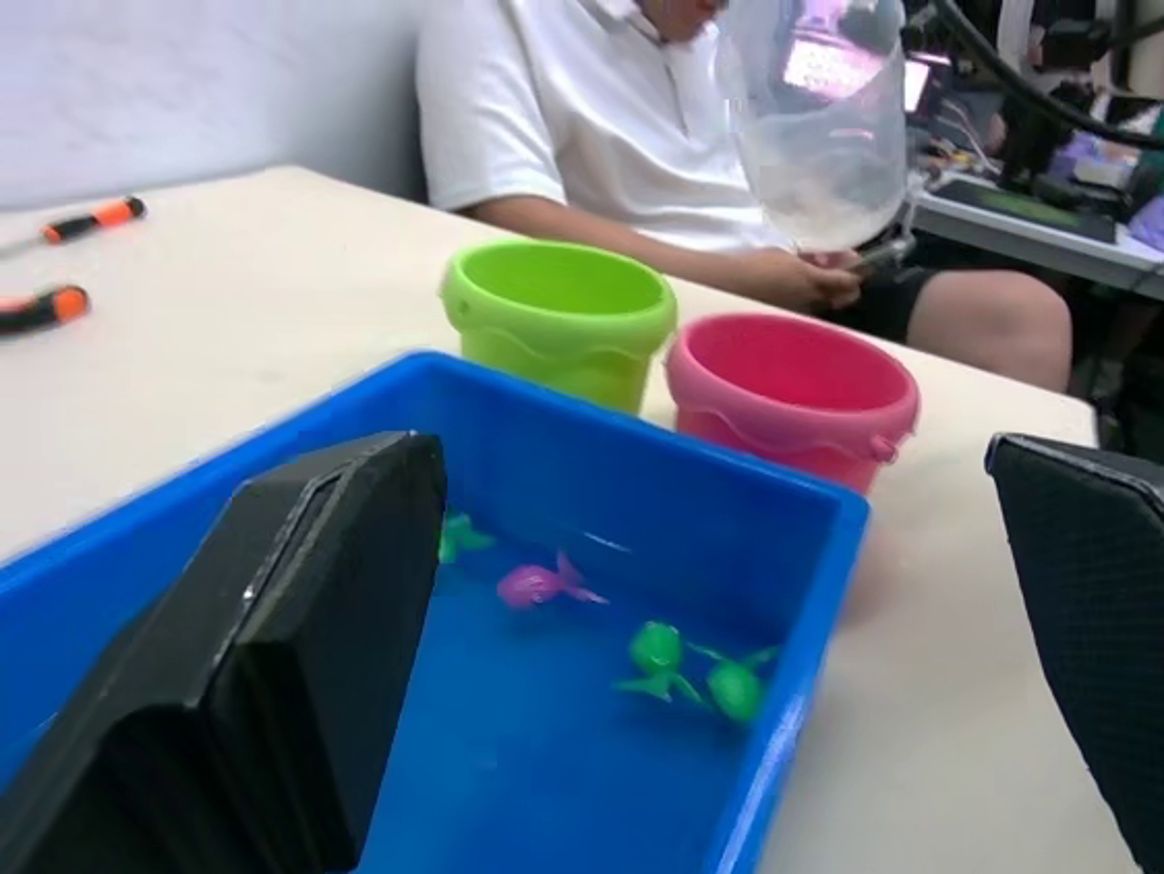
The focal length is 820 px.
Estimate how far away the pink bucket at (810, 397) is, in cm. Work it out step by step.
Real span ~ 10.6 cm
Edge pixels: (672, 351), (911, 432)
Span in pixels = sqrt((911 - 672)**2 + (432 - 351)**2) = 252 px
Distance = focal length * real span / span in pixels = 820 * 10.6 / 252 = 34.5 cm
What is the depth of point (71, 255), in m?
0.548
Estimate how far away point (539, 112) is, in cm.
84.9
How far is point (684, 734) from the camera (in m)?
0.271
